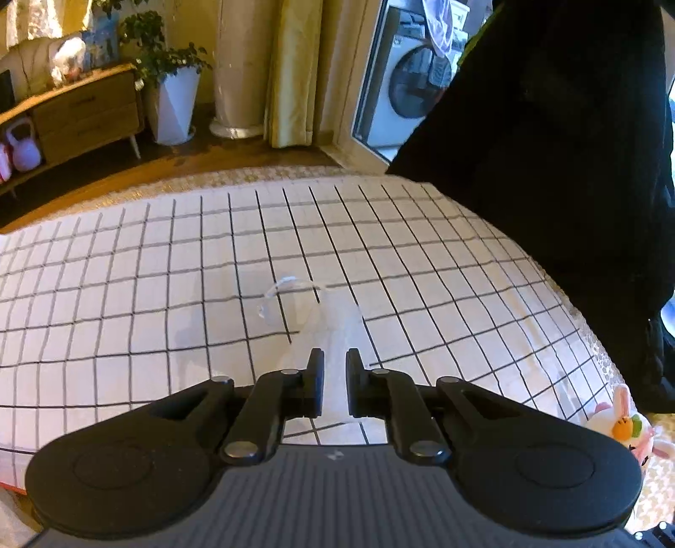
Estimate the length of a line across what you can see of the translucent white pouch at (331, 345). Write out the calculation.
Actual span ≈ 8.6 cm
Edges: (278, 360), (367, 336)
Span in pixels = √((367 - 278)² + (360 - 336)²) = 92 px
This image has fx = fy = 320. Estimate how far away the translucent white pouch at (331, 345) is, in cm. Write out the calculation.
Distance from the camera = focal length × actual span / span in pixels = 320 × 8.6 / 92 = 29.9 cm
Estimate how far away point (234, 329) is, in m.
0.277
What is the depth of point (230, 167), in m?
1.254
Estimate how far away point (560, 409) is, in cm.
26.5
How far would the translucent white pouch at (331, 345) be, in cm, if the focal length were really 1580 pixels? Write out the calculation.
Distance from the camera = focal length × actual span / span in pixels = 1580 × 8.6 / 92 = 147.7 cm
